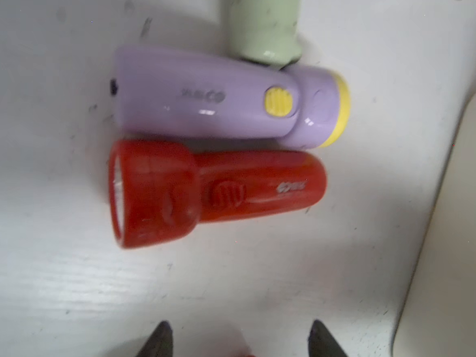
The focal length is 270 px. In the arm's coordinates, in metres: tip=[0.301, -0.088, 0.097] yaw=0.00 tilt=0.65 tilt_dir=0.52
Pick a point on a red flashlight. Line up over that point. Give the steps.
Red flashlight: at (171, 189)
Going straight down, the gripper lands at: (165, 250)
Offset right in the picture ≈ -0.010 m (measured in the arm's xy plane; from this camera angle, the point appears right of the landing spot)
Offset up in the picture ≈ 0.043 m
Picture right, in the arm's axes = (cos(yaw), sin(yaw)) = (cos(0.00), sin(0.00)) = (1.000, 0.000)
Picture up, in the arm's axes = (-sin(yaw), cos(yaw)) = (0.000, 1.000)
Move = offset right * picture right + offset up * picture up = -0.010 * (1.000, 0.000) + 0.043 * (0.000, 1.000) = (-0.010, 0.043) m
Goal = tip + move = (0.301, -0.088) + (-0.010, 0.043) = (0.291, -0.045) m
Length of the move = sqrt((-0.010)^2 + 0.043^2) = 0.044 m
Already lined up (within 0.02 m)? 0.044 >= 0.02, so no
